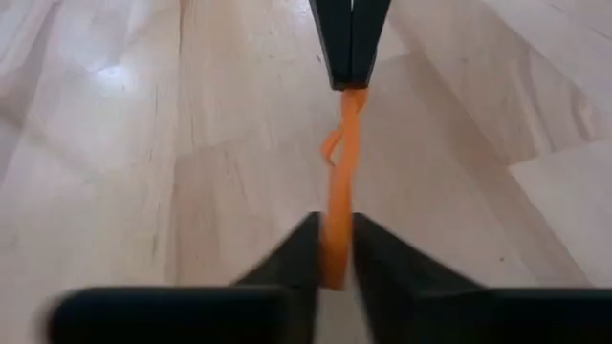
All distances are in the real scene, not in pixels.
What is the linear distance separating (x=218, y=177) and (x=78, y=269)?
74 millimetres

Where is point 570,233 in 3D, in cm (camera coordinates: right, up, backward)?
(8.8, -2.0, -10.3)

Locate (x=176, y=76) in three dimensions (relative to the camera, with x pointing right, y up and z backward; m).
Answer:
(-0.084, 0.063, -0.197)

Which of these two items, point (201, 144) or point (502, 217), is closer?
point (502, 217)

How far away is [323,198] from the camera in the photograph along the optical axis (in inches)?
5.10

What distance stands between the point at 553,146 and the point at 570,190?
19 mm

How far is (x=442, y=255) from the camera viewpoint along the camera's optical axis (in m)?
0.108

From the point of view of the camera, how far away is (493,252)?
10.5 cm

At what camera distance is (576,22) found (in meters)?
0.150

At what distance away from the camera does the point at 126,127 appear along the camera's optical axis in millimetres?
181

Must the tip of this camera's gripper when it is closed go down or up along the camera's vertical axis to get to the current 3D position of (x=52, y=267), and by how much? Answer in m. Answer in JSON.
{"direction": "down", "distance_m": 0.023}

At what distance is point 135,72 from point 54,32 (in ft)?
0.440

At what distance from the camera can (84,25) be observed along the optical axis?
0.266 m

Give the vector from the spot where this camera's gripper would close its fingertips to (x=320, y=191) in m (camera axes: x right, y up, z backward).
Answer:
(-0.005, 0.012, -0.022)

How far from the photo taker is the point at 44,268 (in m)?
0.142

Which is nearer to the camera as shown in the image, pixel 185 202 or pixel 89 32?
pixel 185 202

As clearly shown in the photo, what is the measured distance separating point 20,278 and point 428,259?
0.582 feet

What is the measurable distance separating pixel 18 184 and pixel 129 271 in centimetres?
10.6

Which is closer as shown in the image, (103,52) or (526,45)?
(526,45)

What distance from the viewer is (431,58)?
0.158 m

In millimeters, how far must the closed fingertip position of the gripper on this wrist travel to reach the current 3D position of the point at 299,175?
37

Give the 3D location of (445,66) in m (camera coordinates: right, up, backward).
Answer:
(0.068, 0.054, -0.154)

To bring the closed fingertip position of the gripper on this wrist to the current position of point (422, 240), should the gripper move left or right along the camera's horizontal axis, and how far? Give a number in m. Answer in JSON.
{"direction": "right", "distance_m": 0.031}

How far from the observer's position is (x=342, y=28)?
0.240ft

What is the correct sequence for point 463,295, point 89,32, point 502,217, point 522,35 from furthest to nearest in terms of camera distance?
1. point 89,32
2. point 522,35
3. point 502,217
4. point 463,295

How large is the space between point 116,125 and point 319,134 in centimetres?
12.7

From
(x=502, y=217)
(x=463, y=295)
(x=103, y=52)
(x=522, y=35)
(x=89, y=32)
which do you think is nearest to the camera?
(x=463, y=295)
